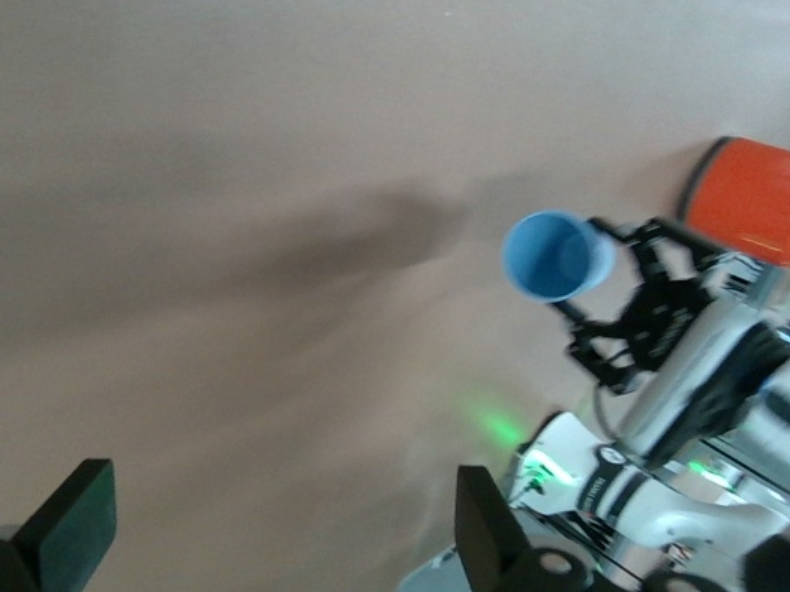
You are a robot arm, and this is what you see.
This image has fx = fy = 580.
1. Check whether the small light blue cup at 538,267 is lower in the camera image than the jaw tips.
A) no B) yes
A
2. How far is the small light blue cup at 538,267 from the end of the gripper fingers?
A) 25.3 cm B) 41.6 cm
B
